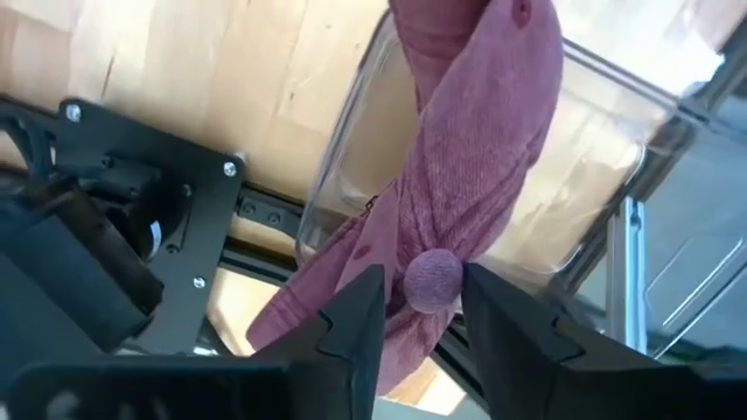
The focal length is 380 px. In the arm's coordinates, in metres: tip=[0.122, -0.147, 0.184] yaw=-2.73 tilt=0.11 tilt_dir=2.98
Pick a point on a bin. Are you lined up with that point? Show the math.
Bin: at (607, 152)
Spot straight below the gripper: (411, 279)
Error right in the image ≈ 0.200 m
Error up in the image ≈ -0.017 m (measured in the arm's xy plane; from this camera angle, the point appears above the landing spot)
Image right, in the arm's axes = (cos(yaw), sin(yaw)) = (cos(-2.73), sin(-2.73)) = (-0.916, -0.400)
Image up, in the arm's axes = (-sin(yaw), cos(yaw)) = (0.400, -0.916)
Move = error right · image right + error up · image up = 0.200 · (-0.916, -0.400) + (-0.017) · (0.400, -0.916) = (-0.190, -0.064) m
New position = tip + move = (0.122, -0.147) + (-0.190, -0.064) = (-0.068, -0.211) m
Distance to move = √((-0.190)² + (-0.064)²) = 0.200 m
Lined up (within 0.02 m)? 0.200 ≥ 0.02, so no
